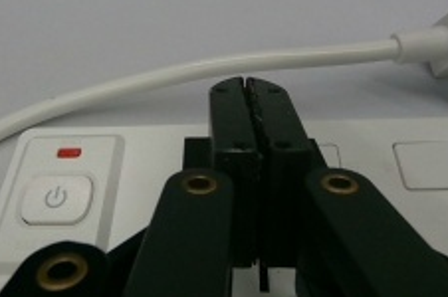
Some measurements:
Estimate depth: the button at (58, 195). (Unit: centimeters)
11.0 centimetres
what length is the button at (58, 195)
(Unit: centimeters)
1.8 centimetres
